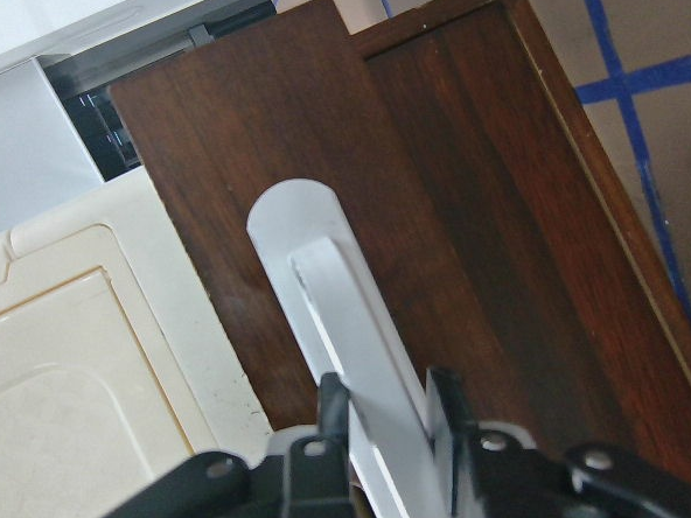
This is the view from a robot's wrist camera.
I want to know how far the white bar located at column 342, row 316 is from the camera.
15.0 cm
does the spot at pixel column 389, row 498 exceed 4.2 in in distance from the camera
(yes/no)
yes
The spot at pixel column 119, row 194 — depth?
25.6 cm
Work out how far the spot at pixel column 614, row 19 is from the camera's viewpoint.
22.8 cm
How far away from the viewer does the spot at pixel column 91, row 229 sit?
25.3 cm
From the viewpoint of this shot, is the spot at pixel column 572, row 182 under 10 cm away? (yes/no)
no
